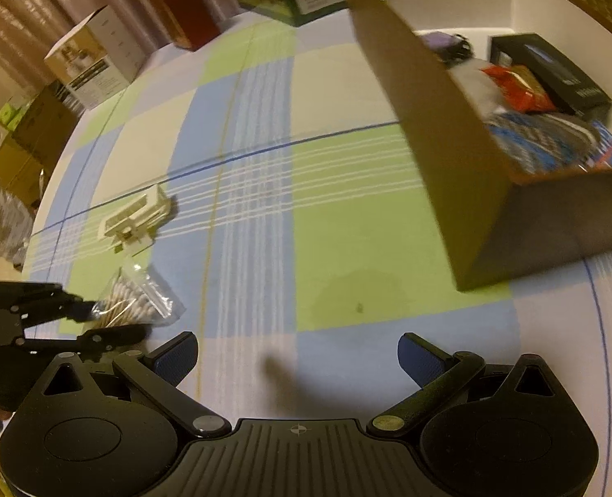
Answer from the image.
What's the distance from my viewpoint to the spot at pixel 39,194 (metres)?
about 0.846 m

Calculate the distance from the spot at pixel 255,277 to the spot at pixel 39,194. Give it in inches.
about 46.9 in

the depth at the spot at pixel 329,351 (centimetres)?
about 18.7 cm

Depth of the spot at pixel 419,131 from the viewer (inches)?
about 7.4 in

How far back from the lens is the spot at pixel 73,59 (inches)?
about 15.1 in

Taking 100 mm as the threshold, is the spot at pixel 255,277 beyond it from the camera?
yes

